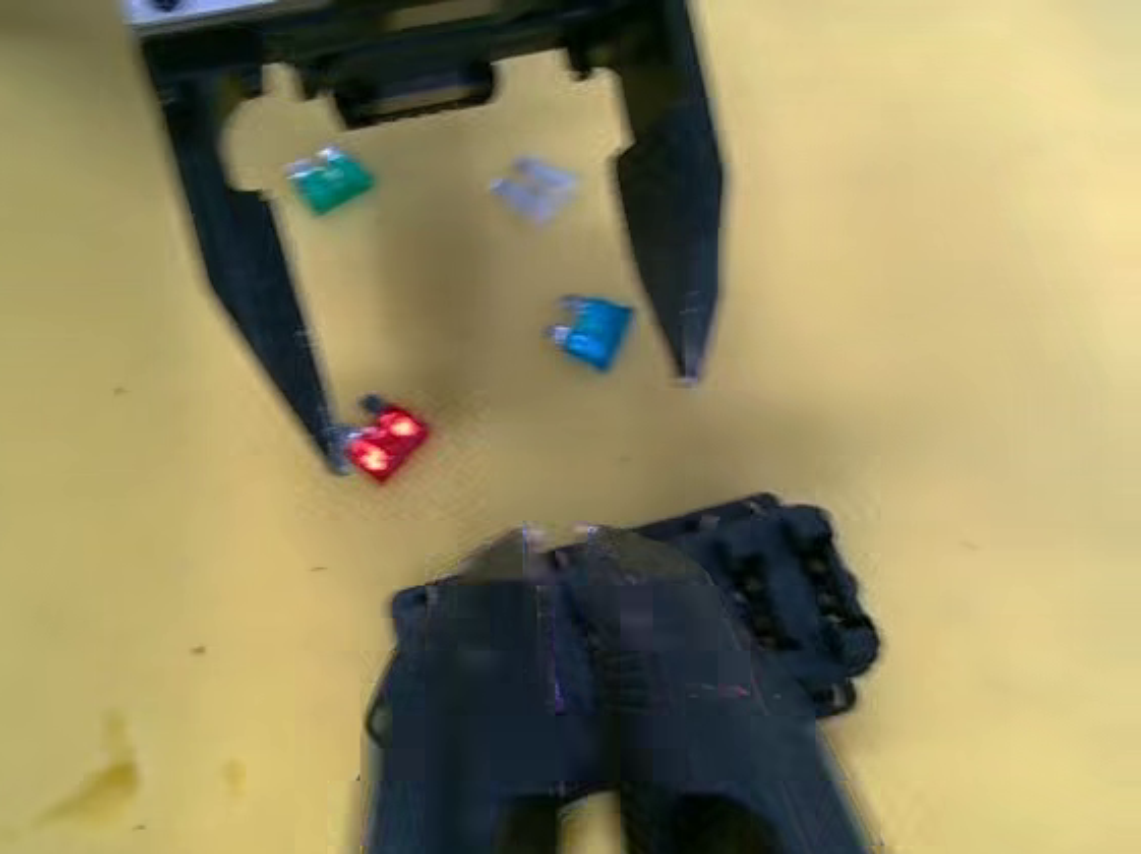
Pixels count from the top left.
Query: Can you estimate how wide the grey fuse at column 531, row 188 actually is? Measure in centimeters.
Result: Around 2 centimeters.
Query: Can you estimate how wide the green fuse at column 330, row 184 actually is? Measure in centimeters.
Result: Around 2 centimeters.
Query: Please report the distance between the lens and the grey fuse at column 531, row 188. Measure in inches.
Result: Around 9 inches.
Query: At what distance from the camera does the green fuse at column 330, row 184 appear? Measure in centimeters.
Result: Around 21 centimeters.
